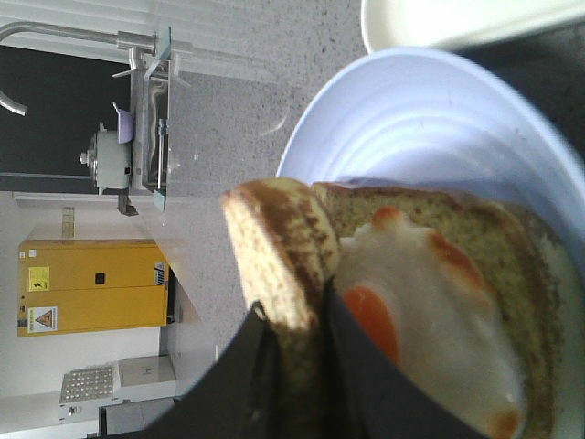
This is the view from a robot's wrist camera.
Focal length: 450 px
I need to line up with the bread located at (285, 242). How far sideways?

Left by 0.4 centimeters.

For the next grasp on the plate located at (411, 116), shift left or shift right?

Right.

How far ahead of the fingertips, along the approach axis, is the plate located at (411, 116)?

8.7 centimeters.

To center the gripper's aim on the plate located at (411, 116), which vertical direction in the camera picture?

Up.

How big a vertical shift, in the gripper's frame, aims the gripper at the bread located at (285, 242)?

Up by 2.9 centimeters.

